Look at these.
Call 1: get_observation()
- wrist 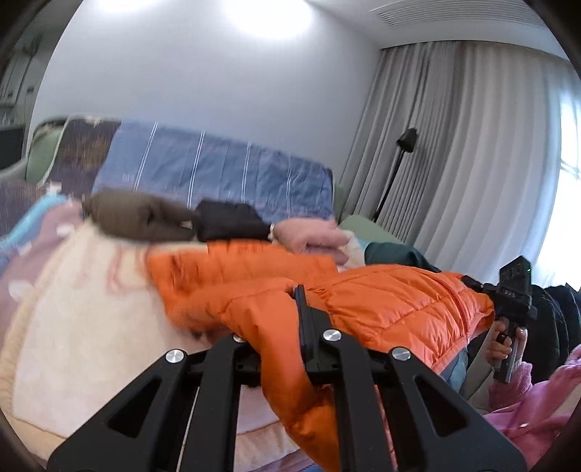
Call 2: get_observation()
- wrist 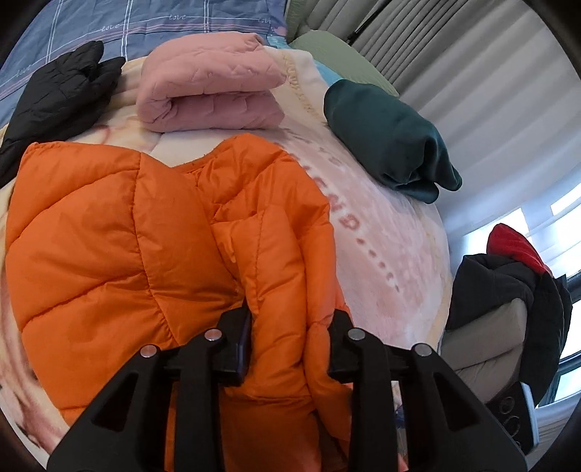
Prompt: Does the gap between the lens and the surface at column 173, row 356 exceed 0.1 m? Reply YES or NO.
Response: NO

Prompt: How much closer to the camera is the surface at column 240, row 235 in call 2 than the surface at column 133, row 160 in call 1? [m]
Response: 0.84 m

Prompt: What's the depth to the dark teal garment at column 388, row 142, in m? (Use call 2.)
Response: 0.32 m

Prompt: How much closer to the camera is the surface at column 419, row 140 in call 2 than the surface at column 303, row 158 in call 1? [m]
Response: 1.28 m

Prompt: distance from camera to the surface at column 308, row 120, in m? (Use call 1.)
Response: 1.59 m

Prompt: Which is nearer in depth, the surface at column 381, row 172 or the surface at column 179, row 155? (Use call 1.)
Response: the surface at column 179, row 155

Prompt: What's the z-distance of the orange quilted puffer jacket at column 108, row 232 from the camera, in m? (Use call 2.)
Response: 0.10 m

